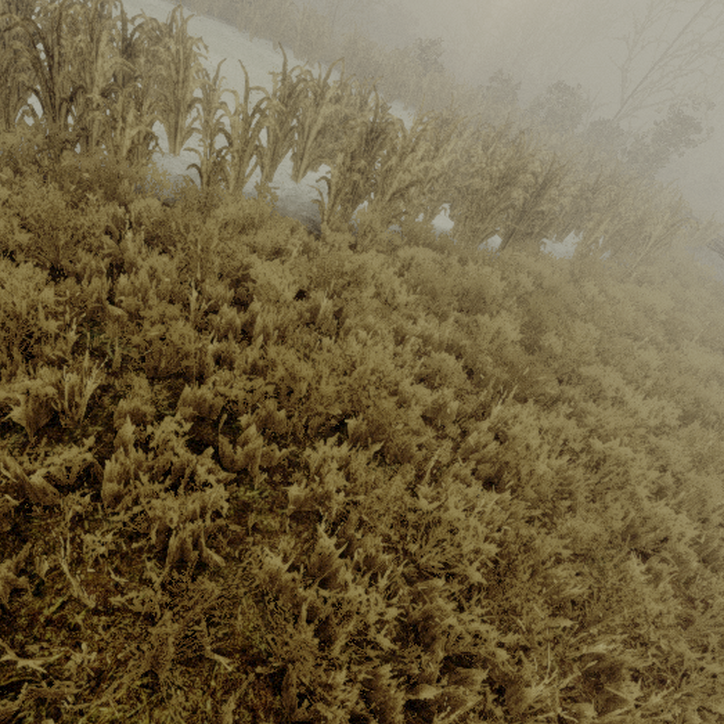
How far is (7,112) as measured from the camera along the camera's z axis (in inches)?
204

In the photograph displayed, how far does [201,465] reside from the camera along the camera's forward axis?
3.05 meters

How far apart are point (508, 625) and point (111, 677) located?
238cm

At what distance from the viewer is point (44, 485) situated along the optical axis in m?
2.43

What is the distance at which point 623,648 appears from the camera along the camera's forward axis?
3148mm

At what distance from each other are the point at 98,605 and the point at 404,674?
1838mm

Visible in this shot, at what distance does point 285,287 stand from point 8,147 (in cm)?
338

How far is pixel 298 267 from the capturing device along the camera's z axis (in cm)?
543

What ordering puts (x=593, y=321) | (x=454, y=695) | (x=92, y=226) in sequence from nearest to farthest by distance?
(x=454, y=695), (x=92, y=226), (x=593, y=321)

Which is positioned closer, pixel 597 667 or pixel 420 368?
pixel 597 667

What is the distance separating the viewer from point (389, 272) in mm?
5282

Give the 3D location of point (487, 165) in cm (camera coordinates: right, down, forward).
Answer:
(233, -366, 843)

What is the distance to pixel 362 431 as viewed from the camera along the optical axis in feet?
12.6

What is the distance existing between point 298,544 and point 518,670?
160 centimetres

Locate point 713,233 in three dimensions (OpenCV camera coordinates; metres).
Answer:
(12.68, -4.64, 16.69)

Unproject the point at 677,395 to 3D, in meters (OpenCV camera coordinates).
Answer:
(4.43, 0.48, 6.44)

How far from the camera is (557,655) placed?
3208 millimetres

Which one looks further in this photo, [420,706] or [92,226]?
[92,226]

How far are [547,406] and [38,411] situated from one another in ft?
17.4

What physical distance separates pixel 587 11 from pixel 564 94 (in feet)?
64.1

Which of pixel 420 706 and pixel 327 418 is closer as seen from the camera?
pixel 420 706

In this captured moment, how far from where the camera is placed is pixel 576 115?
77.7 ft

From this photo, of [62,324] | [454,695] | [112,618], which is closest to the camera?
[112,618]
